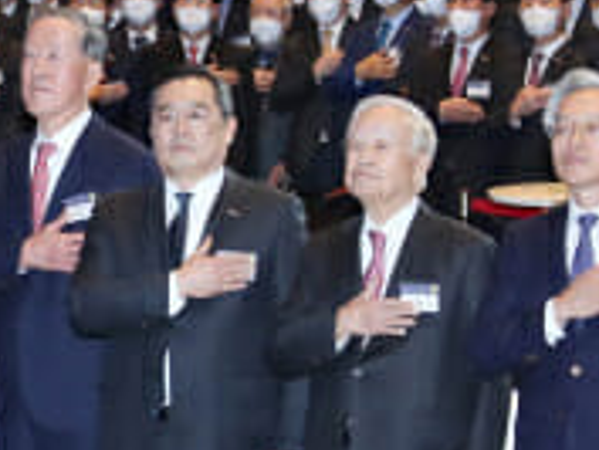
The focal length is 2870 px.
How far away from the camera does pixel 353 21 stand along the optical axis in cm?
1326

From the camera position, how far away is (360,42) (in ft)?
42.3

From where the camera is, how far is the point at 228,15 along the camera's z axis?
14.4 m

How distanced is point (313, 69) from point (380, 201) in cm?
755

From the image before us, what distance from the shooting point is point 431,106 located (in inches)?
468

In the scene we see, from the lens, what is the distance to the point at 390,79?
1245 cm

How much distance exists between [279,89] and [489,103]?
161 cm

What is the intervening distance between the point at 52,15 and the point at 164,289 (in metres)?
0.75

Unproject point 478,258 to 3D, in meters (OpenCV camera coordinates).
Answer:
(0.34, 0.06, 5.52)

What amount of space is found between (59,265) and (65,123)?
0.38 metres

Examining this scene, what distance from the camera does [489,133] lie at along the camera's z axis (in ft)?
38.5

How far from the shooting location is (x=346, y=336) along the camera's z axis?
17.9 ft

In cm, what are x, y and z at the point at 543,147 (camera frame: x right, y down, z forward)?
(98, -31, 1164)

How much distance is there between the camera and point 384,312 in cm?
538

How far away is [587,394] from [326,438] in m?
0.51

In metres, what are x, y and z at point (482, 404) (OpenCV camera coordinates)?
(0.35, 0.34, 5.53)

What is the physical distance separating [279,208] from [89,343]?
0.53 metres

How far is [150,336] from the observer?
225 inches
